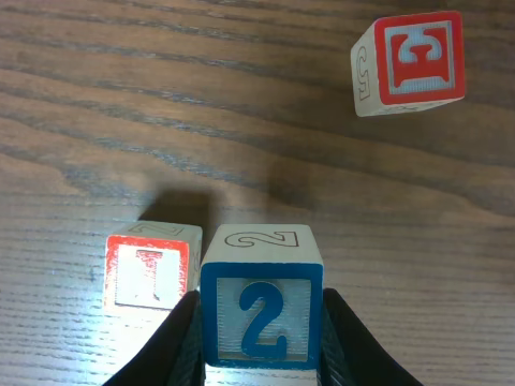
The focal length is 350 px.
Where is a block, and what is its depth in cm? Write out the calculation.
Location: (262, 267)
Opposite edges: (201, 294), (321, 298)
Span in pixels = sqrt((321 - 201)**2 + (298 - 294)**2) = 120 px
Real span ~ 2.9 cm
Depth = focal length * real span / span in pixels = 350 * 2.9 / 120 = 8.5 cm
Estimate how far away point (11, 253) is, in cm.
15.5
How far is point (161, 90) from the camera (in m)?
0.148
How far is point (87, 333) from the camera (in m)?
0.157
